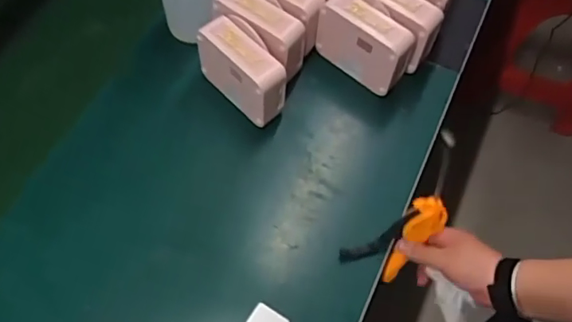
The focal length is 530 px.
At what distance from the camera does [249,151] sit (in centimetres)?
68.7

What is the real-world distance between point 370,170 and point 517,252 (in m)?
1.090

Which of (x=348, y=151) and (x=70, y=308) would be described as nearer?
(x=70, y=308)

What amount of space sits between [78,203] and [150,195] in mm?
92

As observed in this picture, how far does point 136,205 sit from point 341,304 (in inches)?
11.23

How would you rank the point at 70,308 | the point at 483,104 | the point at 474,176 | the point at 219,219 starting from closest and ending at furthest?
the point at 70,308 → the point at 219,219 → the point at 483,104 → the point at 474,176

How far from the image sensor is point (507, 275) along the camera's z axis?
55.8cm

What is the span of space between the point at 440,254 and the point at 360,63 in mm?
270

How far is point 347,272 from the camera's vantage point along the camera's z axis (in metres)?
0.648

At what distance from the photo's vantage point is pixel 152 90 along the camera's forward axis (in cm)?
74.6

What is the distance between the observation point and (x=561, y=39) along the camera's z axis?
1.484m

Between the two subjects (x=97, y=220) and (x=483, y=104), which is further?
(x=483, y=104)

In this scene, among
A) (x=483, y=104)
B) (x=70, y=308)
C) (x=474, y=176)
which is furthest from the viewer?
(x=474, y=176)

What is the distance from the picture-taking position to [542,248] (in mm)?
1546

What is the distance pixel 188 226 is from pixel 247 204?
0.081m

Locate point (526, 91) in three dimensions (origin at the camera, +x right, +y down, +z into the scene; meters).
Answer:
(0.605, -0.175, 1.331)

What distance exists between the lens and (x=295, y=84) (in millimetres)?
736

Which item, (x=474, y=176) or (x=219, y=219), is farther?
(x=474, y=176)

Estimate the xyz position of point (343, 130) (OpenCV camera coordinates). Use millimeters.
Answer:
(77, -41, 709)

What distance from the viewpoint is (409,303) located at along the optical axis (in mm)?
1234

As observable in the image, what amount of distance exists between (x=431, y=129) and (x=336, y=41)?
0.175 m

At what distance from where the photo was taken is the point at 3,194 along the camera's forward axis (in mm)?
680

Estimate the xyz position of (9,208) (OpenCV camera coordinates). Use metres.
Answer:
(-0.350, 0.060, 0.670)
